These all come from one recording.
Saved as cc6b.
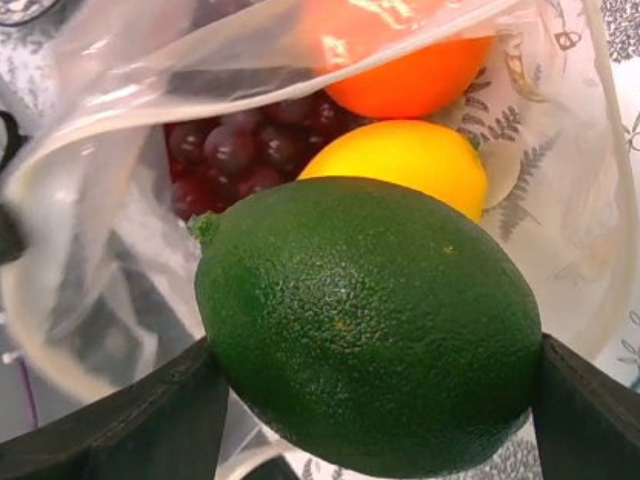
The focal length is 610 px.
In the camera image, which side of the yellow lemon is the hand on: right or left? Left.
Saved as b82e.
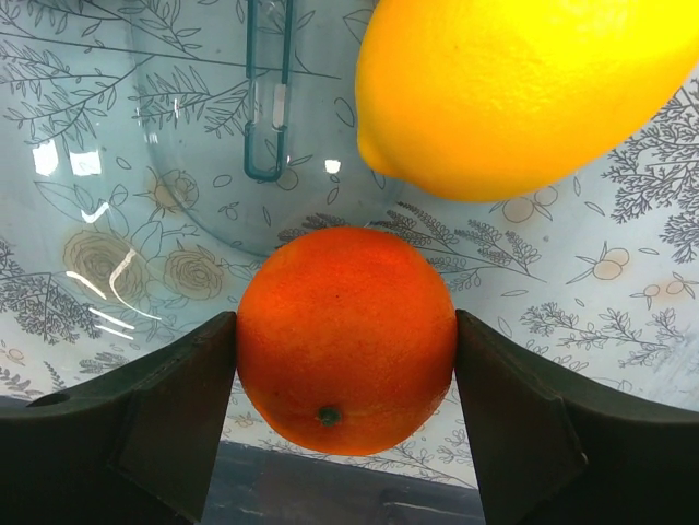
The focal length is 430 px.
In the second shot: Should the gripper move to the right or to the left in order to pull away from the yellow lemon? Left.
